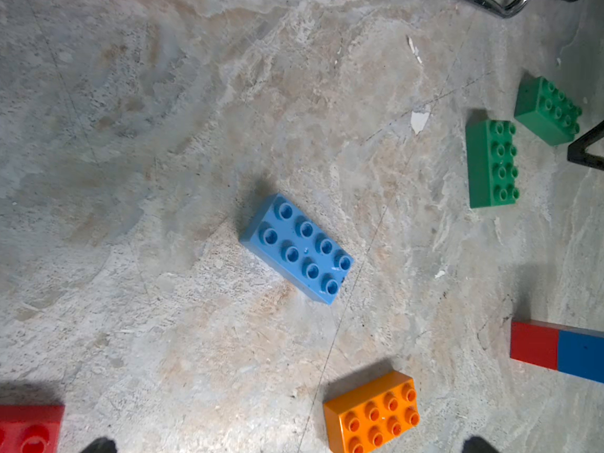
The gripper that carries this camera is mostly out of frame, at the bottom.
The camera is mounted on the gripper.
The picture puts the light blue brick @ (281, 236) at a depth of 197 millimetres.
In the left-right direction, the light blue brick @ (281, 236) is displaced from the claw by 3 millimetres to the left.
